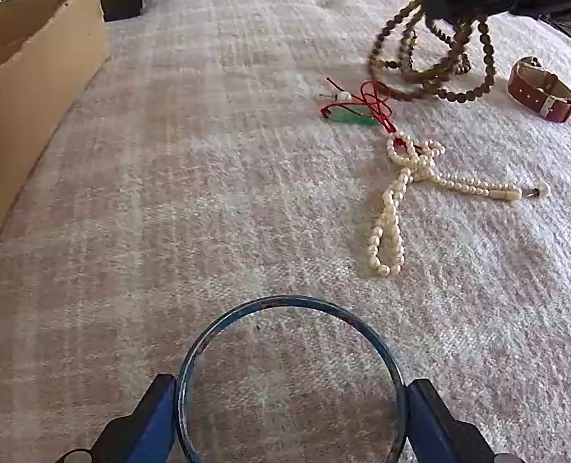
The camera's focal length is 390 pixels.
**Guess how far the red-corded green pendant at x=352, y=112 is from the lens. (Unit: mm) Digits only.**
198

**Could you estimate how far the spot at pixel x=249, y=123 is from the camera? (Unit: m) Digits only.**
0.197

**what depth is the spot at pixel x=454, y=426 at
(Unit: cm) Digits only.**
7.9

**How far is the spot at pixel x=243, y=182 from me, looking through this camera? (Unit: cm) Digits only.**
17.1

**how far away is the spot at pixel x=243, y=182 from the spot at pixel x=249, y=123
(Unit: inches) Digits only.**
1.7

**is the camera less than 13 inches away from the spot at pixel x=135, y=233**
Yes.

